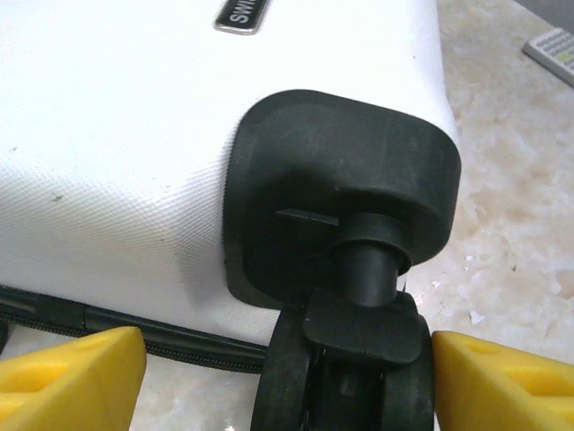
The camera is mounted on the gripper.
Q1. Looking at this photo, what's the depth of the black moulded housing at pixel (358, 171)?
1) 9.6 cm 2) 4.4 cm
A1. 1

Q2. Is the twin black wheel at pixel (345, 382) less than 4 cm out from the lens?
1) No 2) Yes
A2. 1

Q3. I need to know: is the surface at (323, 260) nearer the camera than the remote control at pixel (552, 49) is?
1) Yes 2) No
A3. 1

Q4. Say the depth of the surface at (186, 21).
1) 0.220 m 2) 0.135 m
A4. 2

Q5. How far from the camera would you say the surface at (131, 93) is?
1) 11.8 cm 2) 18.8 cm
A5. 1

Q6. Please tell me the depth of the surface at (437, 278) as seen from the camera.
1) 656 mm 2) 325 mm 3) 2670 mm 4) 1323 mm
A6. 2

